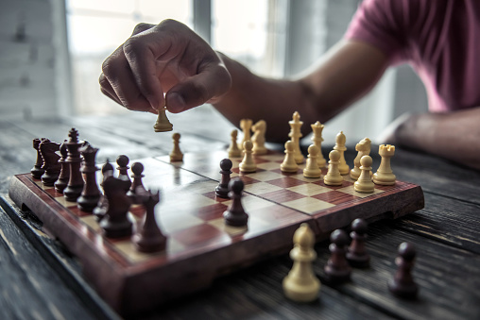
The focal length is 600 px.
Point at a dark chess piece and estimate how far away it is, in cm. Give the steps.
Pixel: (74, 167)
Edges: (74, 127), (74, 201)
Size in the image = 201 − 127 = 74 px
True size ≈ 5.9 cm
Depth = focal length × true size / size in the image = 600 × 5.9 / 74 = 47.8 cm
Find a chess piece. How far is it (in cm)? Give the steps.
Pixel: (302, 268)
Edges: (300, 301), (304, 223)
Size in the image = √((304 − 300)² + (301 − 223)²) = 78 px
True size ≈ 4.8 cm
Depth = focal length × true size / size in the image = 600 × 4.8 / 78 = 36.9 cm
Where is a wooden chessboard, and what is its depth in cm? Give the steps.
Pixel: (205, 225)
Edges: (49, 233), (420, 193)
Size in the image = √((420 − 49)² + (233 − 193)²) = 373 px
True size ≈ 26.7 cm
Depth = focal length × true size / size in the image = 600 × 26.7 / 373 = 42.9 cm
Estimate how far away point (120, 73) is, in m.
0.544
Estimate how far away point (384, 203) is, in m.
0.487
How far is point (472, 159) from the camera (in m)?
0.705
